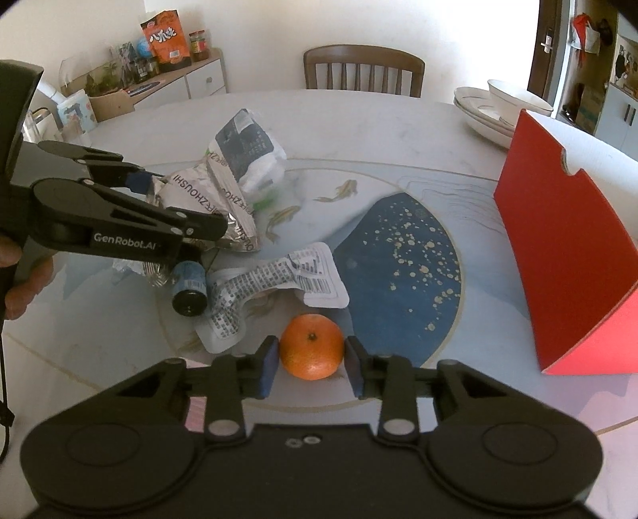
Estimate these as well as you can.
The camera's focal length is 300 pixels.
> Compute the depth of the spot at (263, 85) in camera coordinates. I need it in m. Reply in plain English.
The camera is separated from the spot at (263, 85) by 1.085 metres.
> What's the camera's distance to the spot at (214, 327)? I need it in m. Reply in plain English.
The spot at (214, 327) is at a depth of 0.186 metres.
> Work out how far the spot at (312, 123) is from the camera's viewpoint. I need it in m. Reply in plain English.
The distance between the camera and the spot at (312, 123) comes out to 0.407 metres.
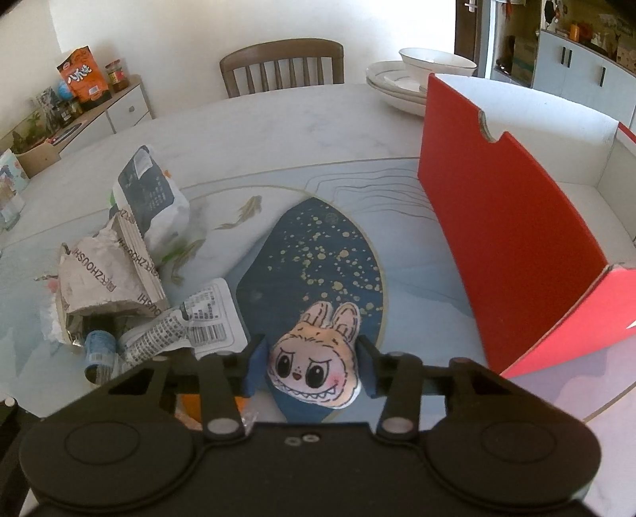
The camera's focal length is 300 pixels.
> Compute the depth of the spot at (121, 307) in camera coordinates. I need it in m. Reply in plain English.
The camera is separated from the spot at (121, 307) by 0.182 metres.
> What's the camera's distance to the spot at (345, 292)? I need it in m. Reply in plain English.
The spot at (345, 292) is at a depth of 0.201 metres.
> Work out how far the spot at (457, 80) is from the camera's viewpoint. I need it in m. Reply in plain English.
The distance between the camera and the spot at (457, 80) comes out to 0.188 metres.
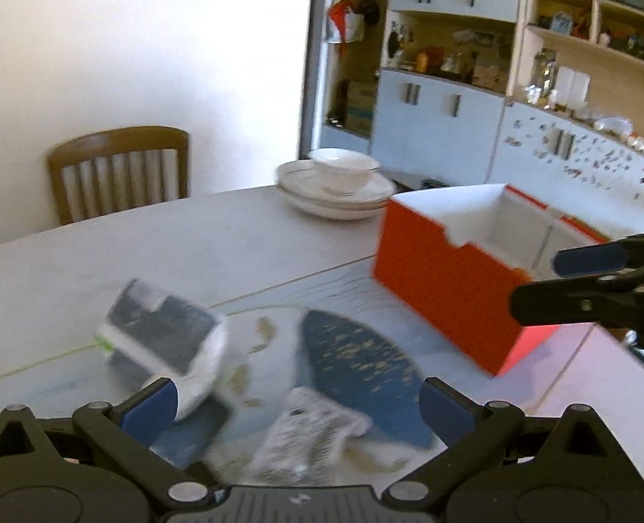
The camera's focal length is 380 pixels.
> Compute the depth of the spot at (331, 23) in camera coordinates. I need it in m. Reply in plain English.
The camera is separated from the spot at (331, 23) by 2.697 metres.
> What's the camera's distance to the spot at (395, 201)? I need it in m. Reply in plain English.
The spot at (395, 201) is at a depth of 0.418 metres.
> Work out how far the spot at (439, 90) is from the camera's viewpoint. I need it in m. Reply in plain English.
The distance between the camera and the spot at (439, 90) comes out to 2.182 metres.
